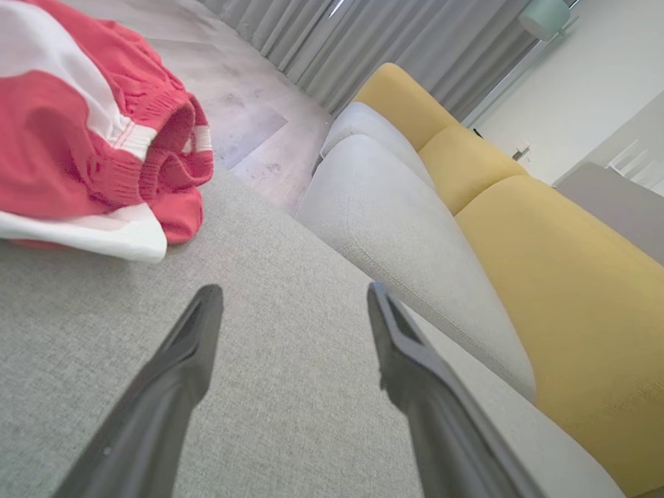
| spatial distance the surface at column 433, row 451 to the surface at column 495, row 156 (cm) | 201 |
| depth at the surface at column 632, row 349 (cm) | 75 |
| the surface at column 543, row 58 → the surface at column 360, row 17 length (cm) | 147 |
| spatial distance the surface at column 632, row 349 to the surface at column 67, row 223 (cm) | 95 |
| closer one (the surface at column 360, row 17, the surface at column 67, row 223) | surface at column 67, row 223 |
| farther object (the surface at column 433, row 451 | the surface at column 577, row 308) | surface at column 577, row 308 |
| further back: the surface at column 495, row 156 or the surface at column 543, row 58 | surface at column 543, row 58 |
